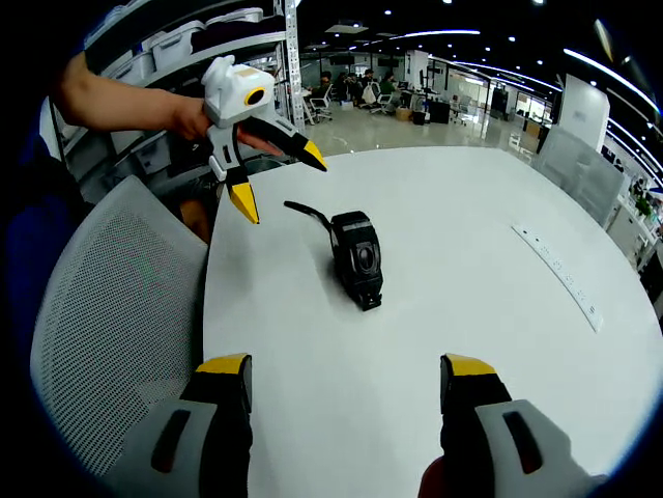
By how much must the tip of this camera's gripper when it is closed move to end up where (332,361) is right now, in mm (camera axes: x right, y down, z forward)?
(-13, 51, 88)

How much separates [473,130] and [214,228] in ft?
18.085

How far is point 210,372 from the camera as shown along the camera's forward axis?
74 mm

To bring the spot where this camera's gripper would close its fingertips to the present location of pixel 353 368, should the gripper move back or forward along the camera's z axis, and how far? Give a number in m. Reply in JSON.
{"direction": "forward", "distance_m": 0.081}

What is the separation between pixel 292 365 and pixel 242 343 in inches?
2.65

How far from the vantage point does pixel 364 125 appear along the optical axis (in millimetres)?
3836

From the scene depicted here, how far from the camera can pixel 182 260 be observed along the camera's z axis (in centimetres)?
28.9

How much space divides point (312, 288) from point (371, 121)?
4.716 metres

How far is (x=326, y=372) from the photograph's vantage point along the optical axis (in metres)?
0.204

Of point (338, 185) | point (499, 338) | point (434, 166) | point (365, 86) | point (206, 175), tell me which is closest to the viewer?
point (499, 338)

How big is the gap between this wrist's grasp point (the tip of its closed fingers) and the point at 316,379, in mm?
103

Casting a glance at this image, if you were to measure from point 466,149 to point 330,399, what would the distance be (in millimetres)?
880

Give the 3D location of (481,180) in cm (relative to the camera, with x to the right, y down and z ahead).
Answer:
(39.1, -20.7, 49.5)

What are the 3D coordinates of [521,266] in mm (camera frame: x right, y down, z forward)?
(312, 20, 283)

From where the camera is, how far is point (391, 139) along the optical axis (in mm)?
3112

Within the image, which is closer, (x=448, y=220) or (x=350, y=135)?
(x=448, y=220)

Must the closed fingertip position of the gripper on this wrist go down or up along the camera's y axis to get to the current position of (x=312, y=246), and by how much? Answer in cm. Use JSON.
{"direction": "up", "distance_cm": 7.4}

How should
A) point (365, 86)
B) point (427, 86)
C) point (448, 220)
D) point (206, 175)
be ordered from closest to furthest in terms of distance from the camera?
point (448, 220) < point (206, 175) < point (427, 86) < point (365, 86)

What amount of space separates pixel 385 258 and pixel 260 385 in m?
0.232

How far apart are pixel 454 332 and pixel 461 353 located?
0.092 feet

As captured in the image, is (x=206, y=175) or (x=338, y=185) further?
(x=206, y=175)

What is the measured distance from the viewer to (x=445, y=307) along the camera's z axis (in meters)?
0.249

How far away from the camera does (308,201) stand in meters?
0.424

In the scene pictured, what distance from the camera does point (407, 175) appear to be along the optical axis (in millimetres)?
491

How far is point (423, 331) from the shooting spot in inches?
9.06

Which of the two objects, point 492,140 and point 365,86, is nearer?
point 492,140

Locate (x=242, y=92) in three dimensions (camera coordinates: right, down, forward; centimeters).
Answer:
(-10.0, -16.6, 16.4)
